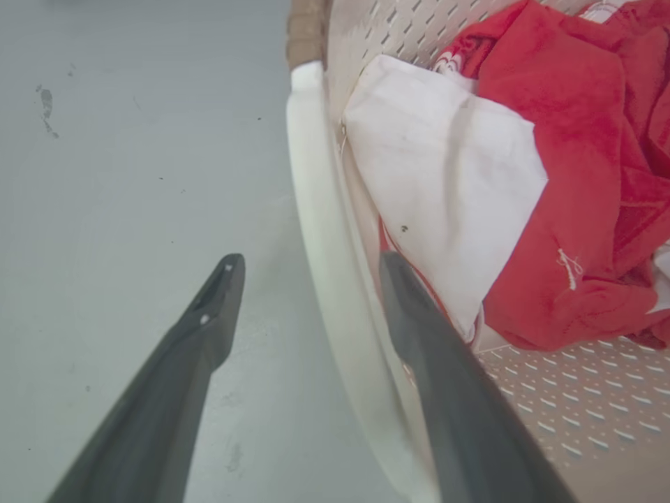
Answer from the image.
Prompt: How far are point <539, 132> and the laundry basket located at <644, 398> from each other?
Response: 14.8 cm

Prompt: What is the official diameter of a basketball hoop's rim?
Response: 18 inches (about 46 cm)

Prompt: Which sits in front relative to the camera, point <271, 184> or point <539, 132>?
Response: Point <539, 132>

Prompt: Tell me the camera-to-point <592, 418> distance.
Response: 17.1 cm

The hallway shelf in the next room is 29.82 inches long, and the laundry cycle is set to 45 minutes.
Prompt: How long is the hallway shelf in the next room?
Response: 29.82 inches

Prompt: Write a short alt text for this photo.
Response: Two dark gripper fingers straddle the pale rim of a basket holding red and white fabric.

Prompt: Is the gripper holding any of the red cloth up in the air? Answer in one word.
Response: No

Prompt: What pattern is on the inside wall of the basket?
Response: Rows of small slots

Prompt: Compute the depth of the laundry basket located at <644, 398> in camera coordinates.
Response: 17.6 cm

